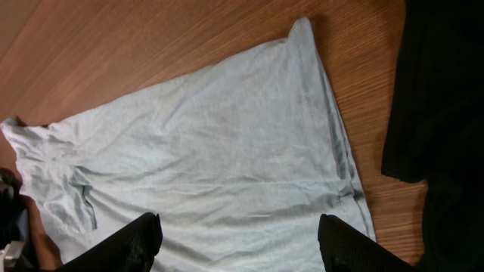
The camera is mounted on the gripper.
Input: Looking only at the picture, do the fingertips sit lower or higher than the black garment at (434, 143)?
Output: In the picture, the fingertips appear lower than the black garment at (434, 143).
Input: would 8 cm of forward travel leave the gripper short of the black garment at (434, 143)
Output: yep
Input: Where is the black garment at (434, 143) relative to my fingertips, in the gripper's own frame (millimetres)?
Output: In the gripper's own frame, the offset from the fingertips to the black garment at (434, 143) is 164 mm right, 21 mm down and 113 mm forward.
